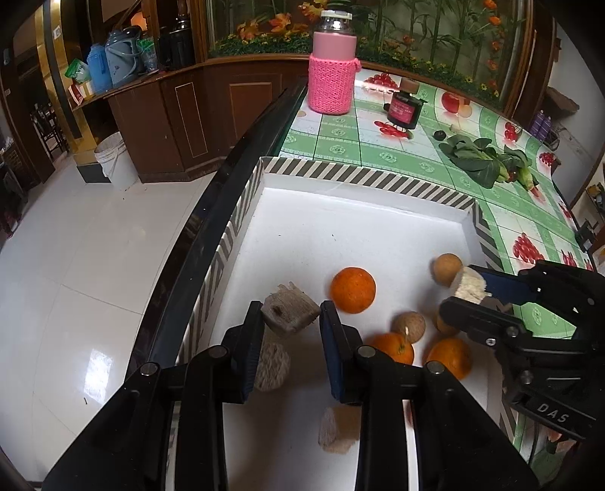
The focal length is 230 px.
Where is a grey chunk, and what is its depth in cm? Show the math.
Position in the image: (288, 311)
Opposite edges: (271, 328), (305, 293)
Span in pixels = sqrt((305 - 271)**2 + (328 - 293)**2) = 49 px
Actual span ~ 2.4 cm
Distance from the camera = focal length * actual span / span in pixels = 230 * 2.4 / 49 = 11.3 cm
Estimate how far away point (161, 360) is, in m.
0.127
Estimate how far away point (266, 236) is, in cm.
19.2
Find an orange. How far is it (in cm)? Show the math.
Position in the image: (354, 287)
Opposite edges: (352, 267), (352, 313)
Span in pixels = 313 - 267 = 46 px
Actual span ~ 3.0 cm
Distance from the camera = focal length * actual span / span in pixels = 230 * 3.0 / 46 = 15.0 cm
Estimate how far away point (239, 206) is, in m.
0.166
